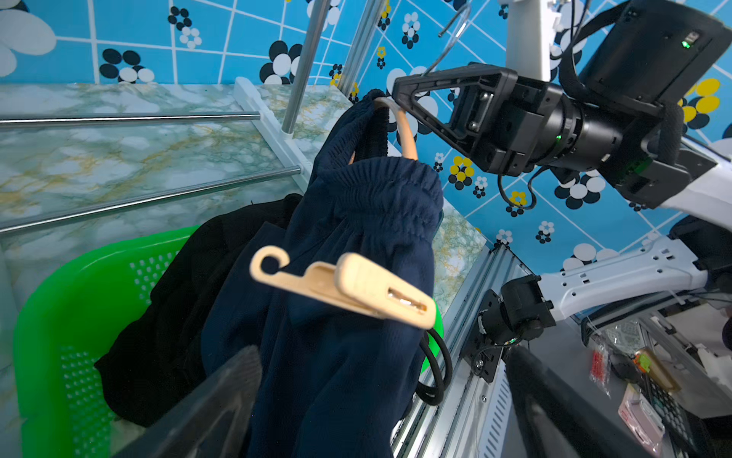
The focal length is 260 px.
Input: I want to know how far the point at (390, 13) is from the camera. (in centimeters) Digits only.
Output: 75.7
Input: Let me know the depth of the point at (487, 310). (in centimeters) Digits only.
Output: 53.9
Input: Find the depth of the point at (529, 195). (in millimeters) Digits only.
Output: 708
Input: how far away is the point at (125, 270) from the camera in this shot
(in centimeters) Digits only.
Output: 25.3
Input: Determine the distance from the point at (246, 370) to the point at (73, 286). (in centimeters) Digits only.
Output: 25.4
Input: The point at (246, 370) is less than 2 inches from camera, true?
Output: no
